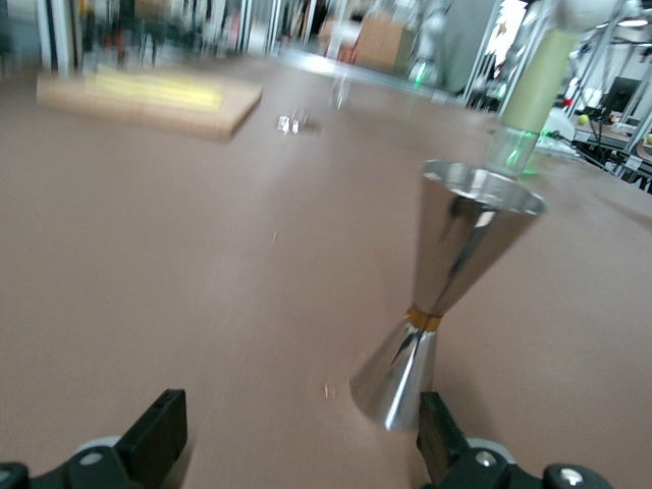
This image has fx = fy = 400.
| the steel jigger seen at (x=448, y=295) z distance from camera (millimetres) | 150 |
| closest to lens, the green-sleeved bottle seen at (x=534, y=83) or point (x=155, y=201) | point (x=155, y=201) |
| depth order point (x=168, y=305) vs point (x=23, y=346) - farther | point (x=168, y=305) |
